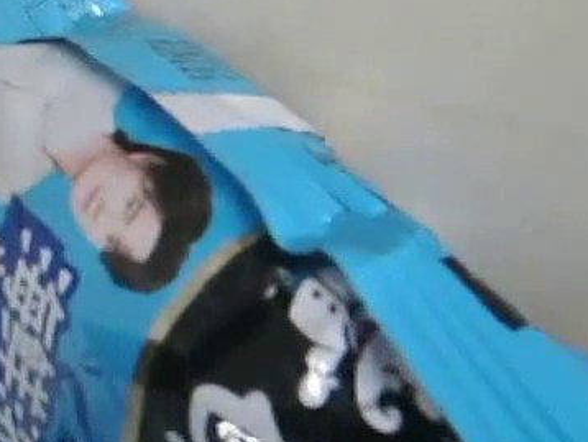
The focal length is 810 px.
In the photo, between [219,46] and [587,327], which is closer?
[587,327]

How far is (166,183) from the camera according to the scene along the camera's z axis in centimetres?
10.5

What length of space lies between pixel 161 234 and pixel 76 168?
0.019 meters

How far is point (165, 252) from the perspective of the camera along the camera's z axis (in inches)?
4.09

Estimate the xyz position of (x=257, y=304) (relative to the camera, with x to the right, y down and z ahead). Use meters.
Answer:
(-0.004, 0.010, 0.098)

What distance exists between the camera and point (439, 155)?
0.118m

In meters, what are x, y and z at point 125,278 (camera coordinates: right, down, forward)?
(-0.023, 0.008, 0.108)

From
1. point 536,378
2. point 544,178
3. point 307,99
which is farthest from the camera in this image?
point 307,99

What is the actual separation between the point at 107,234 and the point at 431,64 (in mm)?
51

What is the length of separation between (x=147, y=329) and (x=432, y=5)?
0.192 ft

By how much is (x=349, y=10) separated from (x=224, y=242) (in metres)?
0.043

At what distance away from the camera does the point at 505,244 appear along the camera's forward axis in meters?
0.115

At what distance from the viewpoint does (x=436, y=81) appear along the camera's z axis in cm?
11.4

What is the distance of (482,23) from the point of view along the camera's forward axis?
10.8 centimetres

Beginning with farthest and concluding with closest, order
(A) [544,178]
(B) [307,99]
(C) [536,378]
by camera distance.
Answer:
(B) [307,99], (A) [544,178], (C) [536,378]

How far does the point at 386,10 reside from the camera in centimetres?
11.6

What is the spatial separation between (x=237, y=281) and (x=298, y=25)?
4.8cm

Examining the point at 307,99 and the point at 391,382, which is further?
the point at 307,99

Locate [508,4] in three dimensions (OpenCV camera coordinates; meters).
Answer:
(0.027, -0.028, 0.105)

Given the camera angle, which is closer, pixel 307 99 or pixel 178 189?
pixel 178 189

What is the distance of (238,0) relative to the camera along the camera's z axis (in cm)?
13.3

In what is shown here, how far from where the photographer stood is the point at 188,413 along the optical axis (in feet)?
0.345
